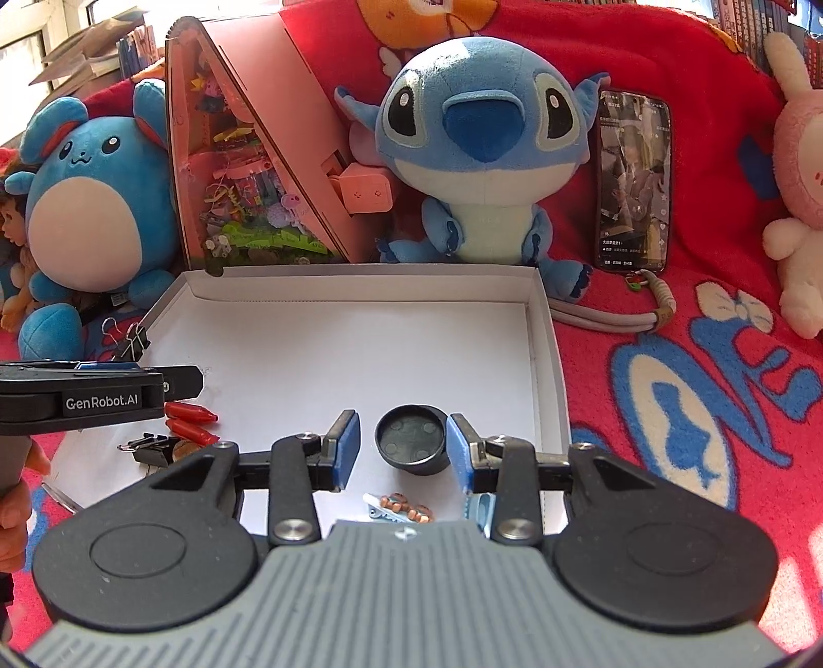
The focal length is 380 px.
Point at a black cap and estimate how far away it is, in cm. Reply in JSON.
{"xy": [411, 445], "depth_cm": 17.9}
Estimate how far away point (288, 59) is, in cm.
24.3
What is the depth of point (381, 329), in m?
0.268
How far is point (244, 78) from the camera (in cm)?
20.0
